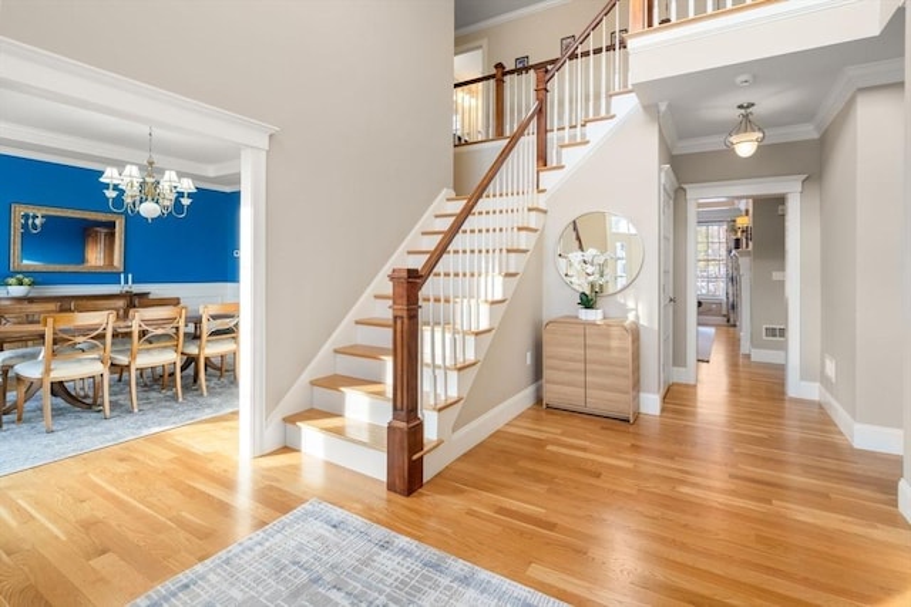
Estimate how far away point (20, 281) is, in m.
5.207
